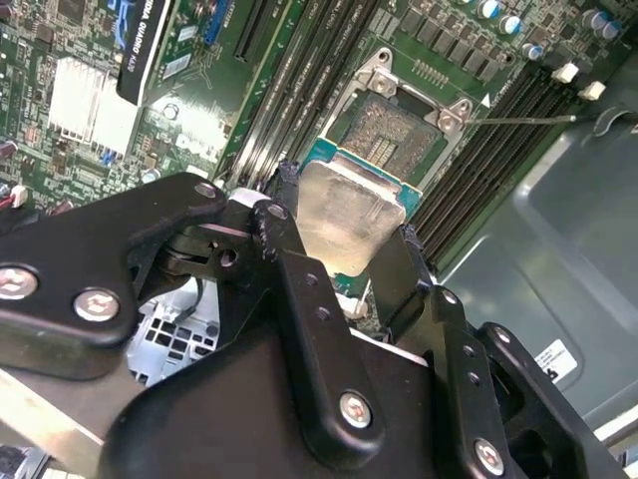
Which object, the surface at (x=25, y=279) or the surface at (x=445, y=332), has more distance to the camera? The surface at (x=445, y=332)
How far does the camera sit from the surface at (x=114, y=120)? Around 22.2 cm
I'm trying to figure out if the surface at (x=585, y=140) or the surface at (x=119, y=34) is closer to the camera. Which? The surface at (x=119, y=34)
How far is the surface at (x=421, y=464) from me, looking through this camera? Around 6.6 cm
What distance is there between the surface at (x=114, y=120) and the surface at (x=119, y=34)? Around 4.8 cm
How far does the camera sit from the surface at (x=351, y=17)? Around 20.3 cm
Straight-line distance, the surface at (x=351, y=17) to the surface at (x=445, y=332)? Around 17.3 cm
